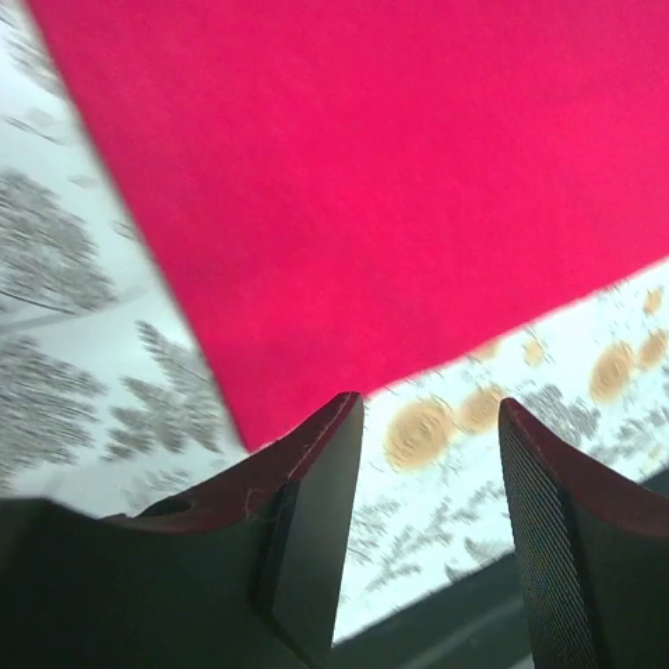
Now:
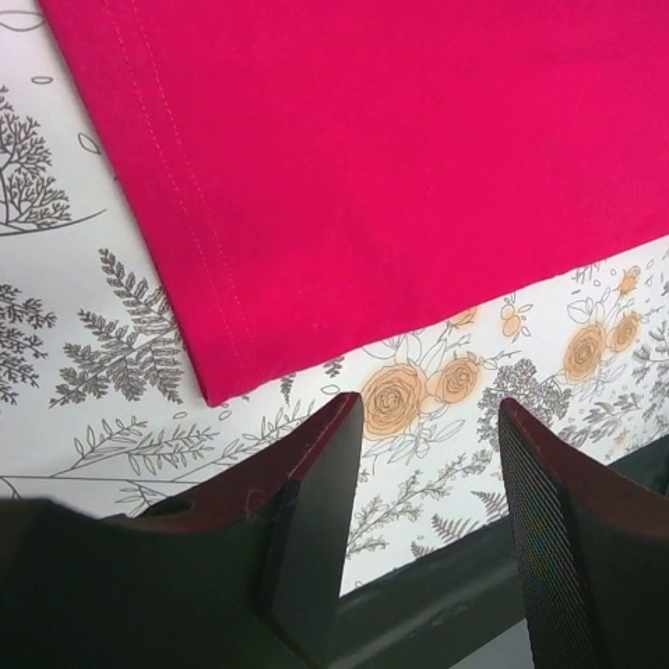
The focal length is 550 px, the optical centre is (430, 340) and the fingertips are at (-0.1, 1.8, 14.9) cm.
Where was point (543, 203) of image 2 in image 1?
[560, 234]
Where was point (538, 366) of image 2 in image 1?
[563, 390]
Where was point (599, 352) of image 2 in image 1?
[626, 371]
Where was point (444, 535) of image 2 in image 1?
[476, 556]
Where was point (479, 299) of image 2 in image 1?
[499, 330]
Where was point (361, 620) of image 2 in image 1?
[399, 642]
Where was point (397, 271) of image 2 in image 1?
[417, 314]
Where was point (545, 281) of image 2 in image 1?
[566, 307]
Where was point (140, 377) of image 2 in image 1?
[180, 432]
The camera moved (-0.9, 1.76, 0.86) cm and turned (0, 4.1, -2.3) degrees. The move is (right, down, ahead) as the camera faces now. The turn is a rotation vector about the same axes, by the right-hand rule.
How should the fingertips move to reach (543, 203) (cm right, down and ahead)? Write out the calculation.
Same point in image 1: (560, 234)
Lens distortion: small
Without the rotation = (560, 234) rotated by (0, -4.1, 2.3) degrees = (523, 240)
Parallax in y = 240 - 203 = 37 px
Pixels from centre = 240 - 340 = -100 px
Depth = (focal length · move down - pixels from centre · move ahead) / parallax = (550 · 1.76 - (-100) · 0.86) / 37 = (968 - (-86)) / 37 = 1054 / 37 = 28.5 cm
Right of the camera = (x - centre x) · depth / focal length = (543 - 430) · 28.5 / 550 = 5.9 cm
Down from the camera = (y - centre y) · depth / focal length = (203 - 340) · 28.5 / 550 = -7.1 cm
Offset = (right, down, depth) - fingertips = (5.9, -7.1, 28.5) - (-0.1, 1.8, 14.9) = (6.0, -8.9, 13.6) cm
If I closed now, would that point be between the fingertips? no
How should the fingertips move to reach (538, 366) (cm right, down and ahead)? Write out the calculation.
Same point in image 1: (563, 390)
Lens distortion: small
Without the rotation = (563, 390) rotated by (0, -4.1, 2.3) degrees = (520, 394)
Parallax in y = 394 - 366 = 28 px
Pixels from centre = 394 - 340 = 54 px
Depth = (focal length · move down - pixels from centre · move ahead) / parallax = (550 · 1.76 - 54 · 0.86) / 28 = (968 - 46.44) / 28 = 921.56 / 28 = 32.9 cm
Right of the camera = (x - centre x) · depth / focal length = (538 - 430) · 32.9 / 550 = 6.5 cm
Down from the camera = (y - centre y) · depth / focal length = (366 - 340) · 32.9 / 550 = 1.6 cm
Offset = (right, down, depth) - fingertips = (6.5, 1.6, 32.9) - (-0.1, 1.8, 14.9) = (6.6, -0.2, 18.0) cm
If I closed now, would that point be between the fingertips? no
